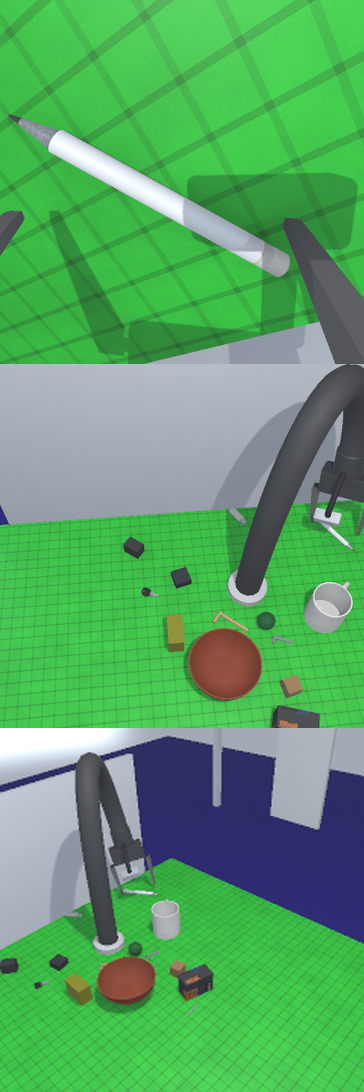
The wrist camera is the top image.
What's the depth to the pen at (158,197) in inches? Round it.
4
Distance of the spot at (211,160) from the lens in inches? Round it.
4
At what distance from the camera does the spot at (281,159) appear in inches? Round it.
4
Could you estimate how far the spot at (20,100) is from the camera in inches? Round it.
4
